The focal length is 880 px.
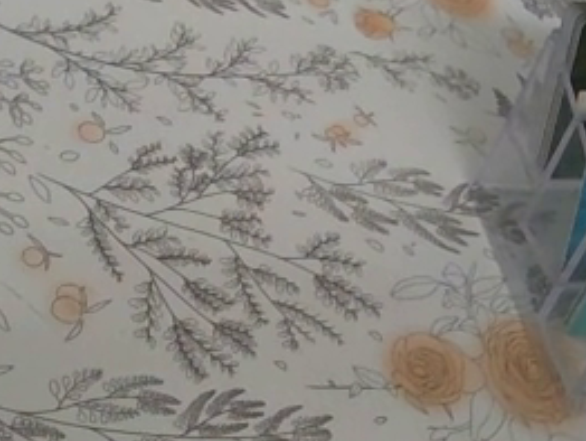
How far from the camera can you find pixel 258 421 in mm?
266

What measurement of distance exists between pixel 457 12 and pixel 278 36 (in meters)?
0.10

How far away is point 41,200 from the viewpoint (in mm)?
279

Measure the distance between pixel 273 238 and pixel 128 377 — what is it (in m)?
0.08

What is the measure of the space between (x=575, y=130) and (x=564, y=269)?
47mm

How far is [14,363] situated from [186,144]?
10.5cm

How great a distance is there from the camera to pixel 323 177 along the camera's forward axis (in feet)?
1.08

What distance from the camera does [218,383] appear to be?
0.27 meters

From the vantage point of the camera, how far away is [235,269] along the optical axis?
0.961ft

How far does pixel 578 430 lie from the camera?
311mm

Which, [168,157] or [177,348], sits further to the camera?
[168,157]

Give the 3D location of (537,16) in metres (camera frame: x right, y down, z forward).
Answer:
(0.115, -0.096, 0.438)

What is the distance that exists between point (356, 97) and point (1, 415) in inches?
7.60

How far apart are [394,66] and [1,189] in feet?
0.59

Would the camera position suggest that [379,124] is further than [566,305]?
Yes

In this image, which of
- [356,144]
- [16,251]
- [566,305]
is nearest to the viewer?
[16,251]

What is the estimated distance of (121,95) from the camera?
12.42 inches

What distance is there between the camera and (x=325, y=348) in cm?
29.0

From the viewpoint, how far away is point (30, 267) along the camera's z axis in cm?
26.4

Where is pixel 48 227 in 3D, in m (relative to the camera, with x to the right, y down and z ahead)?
(-0.078, 0.002, 0.275)

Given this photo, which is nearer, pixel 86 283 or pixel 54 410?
pixel 54 410

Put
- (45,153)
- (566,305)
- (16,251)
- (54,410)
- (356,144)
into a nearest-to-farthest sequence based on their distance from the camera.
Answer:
(54,410), (16,251), (45,153), (566,305), (356,144)

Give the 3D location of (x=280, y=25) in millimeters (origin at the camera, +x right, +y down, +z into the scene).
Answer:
(-6, -80, 367)
